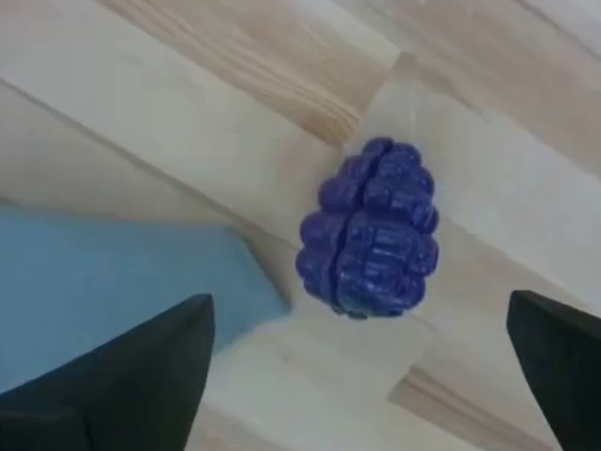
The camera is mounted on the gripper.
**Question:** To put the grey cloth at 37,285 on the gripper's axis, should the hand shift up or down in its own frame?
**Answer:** Go down.

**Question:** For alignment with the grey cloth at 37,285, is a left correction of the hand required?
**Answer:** yes

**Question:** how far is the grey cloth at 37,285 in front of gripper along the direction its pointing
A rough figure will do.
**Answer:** Still 2 inches.

